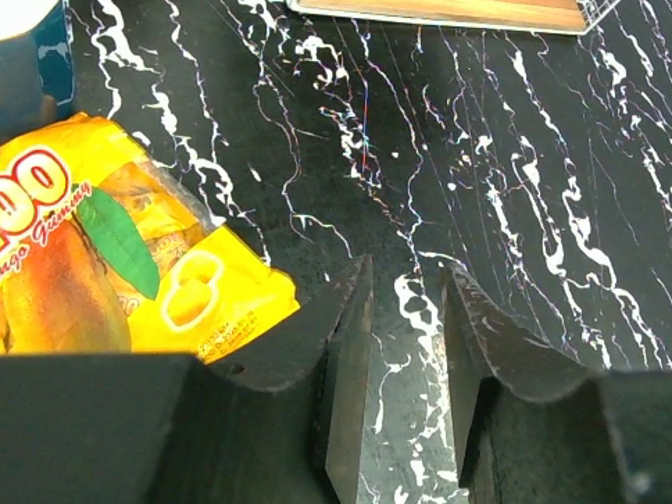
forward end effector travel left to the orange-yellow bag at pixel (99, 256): 50mm.
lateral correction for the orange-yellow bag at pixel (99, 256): Left.
